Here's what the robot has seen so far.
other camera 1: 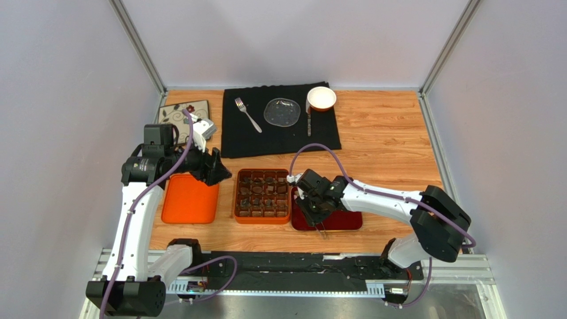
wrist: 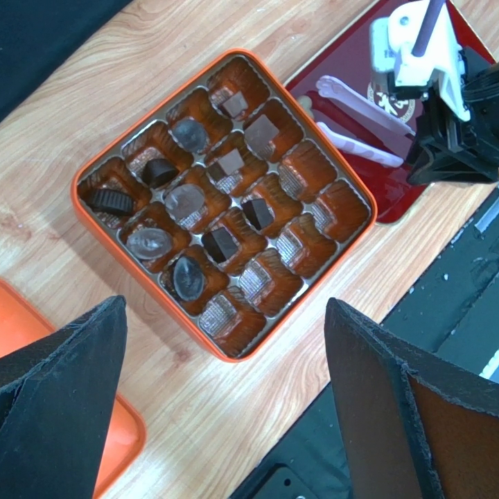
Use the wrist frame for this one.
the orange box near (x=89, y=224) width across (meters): 0.188
